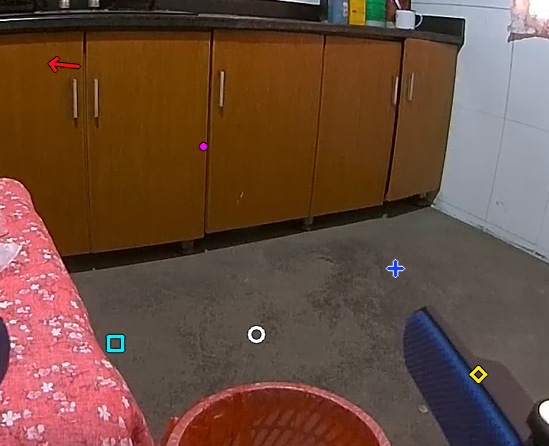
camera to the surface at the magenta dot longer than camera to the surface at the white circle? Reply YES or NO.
YES
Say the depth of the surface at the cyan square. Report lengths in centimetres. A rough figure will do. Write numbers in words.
One hundred eleven centimetres
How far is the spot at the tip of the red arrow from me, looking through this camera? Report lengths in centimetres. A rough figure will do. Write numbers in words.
One hundred ten centimetres
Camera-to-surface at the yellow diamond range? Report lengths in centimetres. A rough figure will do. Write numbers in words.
Nine centimetres
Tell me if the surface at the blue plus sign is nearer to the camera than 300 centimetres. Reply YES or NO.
YES
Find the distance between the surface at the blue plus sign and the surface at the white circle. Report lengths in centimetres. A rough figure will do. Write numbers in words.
Sixty-one centimetres
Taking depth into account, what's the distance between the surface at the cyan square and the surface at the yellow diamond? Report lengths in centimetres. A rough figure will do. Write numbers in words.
One hundred thirteen centimetres
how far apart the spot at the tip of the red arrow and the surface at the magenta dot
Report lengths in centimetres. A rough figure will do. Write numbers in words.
Fifty-three centimetres
